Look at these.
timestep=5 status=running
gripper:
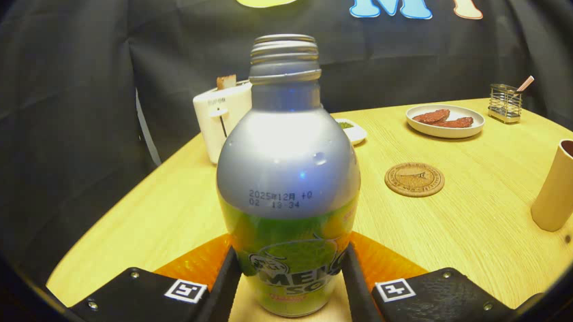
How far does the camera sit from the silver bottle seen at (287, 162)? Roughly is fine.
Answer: Seen from the camera, the silver bottle seen at (287, 162) lies at a depth of 3 inches.
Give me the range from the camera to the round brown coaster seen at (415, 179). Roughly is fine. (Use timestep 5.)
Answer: The distance from the camera to the round brown coaster seen at (415, 179) is 12 inches.
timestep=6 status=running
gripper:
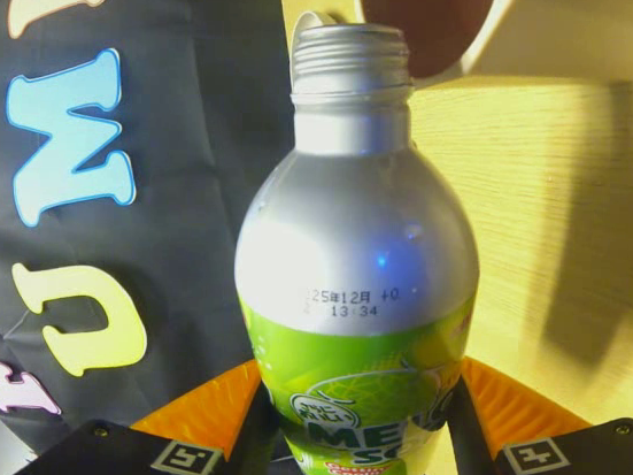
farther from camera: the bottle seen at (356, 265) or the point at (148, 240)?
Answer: Out of the bottle seen at (356, 265) and the point at (148, 240), the one further from the camera is the point at (148, 240).
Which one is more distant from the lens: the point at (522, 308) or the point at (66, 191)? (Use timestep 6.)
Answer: Between the point at (522, 308) and the point at (66, 191), the object deeper in the scene is the point at (66, 191).
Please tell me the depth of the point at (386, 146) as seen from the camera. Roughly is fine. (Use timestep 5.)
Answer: The camera sees the point at (386, 146) at a depth of 17 inches.
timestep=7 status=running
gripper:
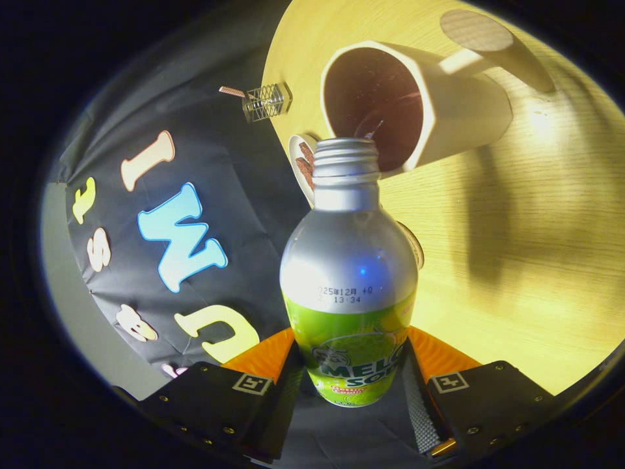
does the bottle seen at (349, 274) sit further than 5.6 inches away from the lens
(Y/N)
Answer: N
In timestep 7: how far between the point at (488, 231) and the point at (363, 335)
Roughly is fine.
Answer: Taking depth into account, the point at (488, 231) and the point at (363, 335) are 8 inches apart.
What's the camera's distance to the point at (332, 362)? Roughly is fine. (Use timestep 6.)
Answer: The distance from the camera to the point at (332, 362) is 3 inches.
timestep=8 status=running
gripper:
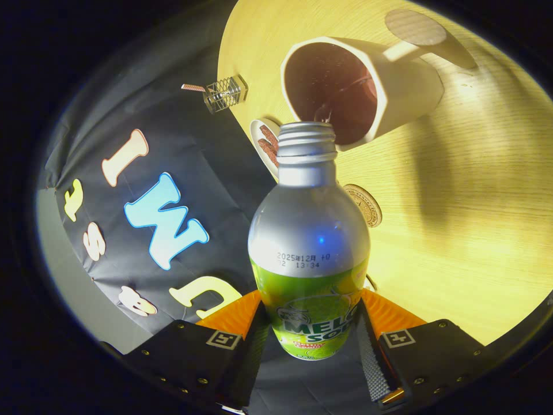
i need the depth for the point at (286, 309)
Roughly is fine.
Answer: The point at (286, 309) appears at a camera distance of 4 inches.
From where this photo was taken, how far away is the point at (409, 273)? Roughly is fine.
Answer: The depth of the point at (409, 273) is 12 inches.
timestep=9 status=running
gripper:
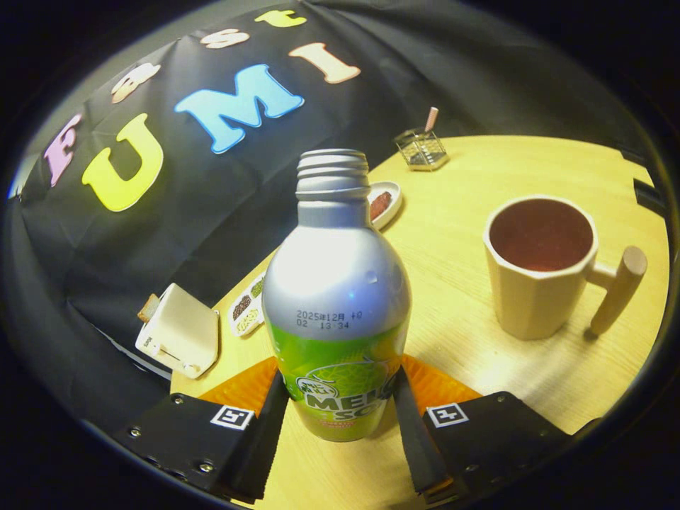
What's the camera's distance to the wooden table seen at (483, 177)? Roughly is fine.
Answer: The wooden table seen at (483, 177) sits 15 inches from the camera.
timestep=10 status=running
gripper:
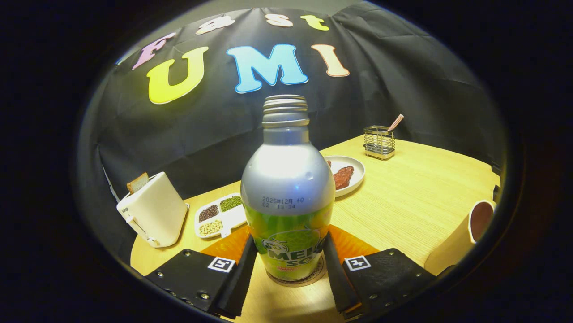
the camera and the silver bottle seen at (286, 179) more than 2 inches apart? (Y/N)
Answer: Y
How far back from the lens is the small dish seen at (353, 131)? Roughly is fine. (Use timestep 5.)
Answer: The small dish seen at (353, 131) lies at roughly 20 inches from the camera.
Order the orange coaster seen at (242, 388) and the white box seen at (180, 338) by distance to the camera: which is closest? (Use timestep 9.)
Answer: Looking at the orange coaster seen at (242, 388) and the white box seen at (180, 338), the camera sits closer to the orange coaster.
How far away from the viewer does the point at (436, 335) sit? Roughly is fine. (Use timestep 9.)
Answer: From the lens, the point at (436, 335) is about 9 inches away.
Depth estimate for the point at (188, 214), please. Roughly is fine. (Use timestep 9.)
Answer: Looking through the camera, the point at (188, 214) is about 22 inches away.
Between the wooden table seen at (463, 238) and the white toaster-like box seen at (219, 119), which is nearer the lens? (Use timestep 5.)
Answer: In the comparison between the white toaster-like box seen at (219, 119) and the wooden table seen at (463, 238), the closer to the camera is the wooden table.
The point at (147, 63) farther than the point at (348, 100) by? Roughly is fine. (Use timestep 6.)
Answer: Taking the point at (348, 100) as the reference, the point at (147, 63) is farther away by 22 inches.
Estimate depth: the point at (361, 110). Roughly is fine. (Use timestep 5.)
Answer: The distance between the lens and the point at (361, 110) is 26 inches.
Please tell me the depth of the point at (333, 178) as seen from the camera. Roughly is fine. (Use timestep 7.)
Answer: The point at (333, 178) sits 3 inches from the camera.
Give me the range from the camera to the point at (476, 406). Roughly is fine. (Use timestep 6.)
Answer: The camera sees the point at (476, 406) at a depth of 4 inches.
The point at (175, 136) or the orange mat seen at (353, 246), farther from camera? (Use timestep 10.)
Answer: Out of the point at (175, 136) and the orange mat seen at (353, 246), the one further from the camera is the point at (175, 136).
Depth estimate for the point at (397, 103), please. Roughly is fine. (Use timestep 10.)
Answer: The point at (397, 103) is at a depth of 25 inches.
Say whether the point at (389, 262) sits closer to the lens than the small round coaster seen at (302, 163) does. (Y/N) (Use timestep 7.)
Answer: Y
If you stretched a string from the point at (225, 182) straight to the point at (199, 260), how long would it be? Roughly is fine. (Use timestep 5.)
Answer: The distance of the point at (225, 182) from the point at (199, 260) is about 2 inches.
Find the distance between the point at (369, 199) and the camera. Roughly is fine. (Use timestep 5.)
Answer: From where the picture was taken, the point at (369, 199) is about 11 inches away.
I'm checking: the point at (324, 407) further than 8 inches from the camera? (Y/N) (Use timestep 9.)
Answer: N
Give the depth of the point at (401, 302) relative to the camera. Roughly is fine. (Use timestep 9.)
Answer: The depth of the point at (401, 302) is 3 inches.
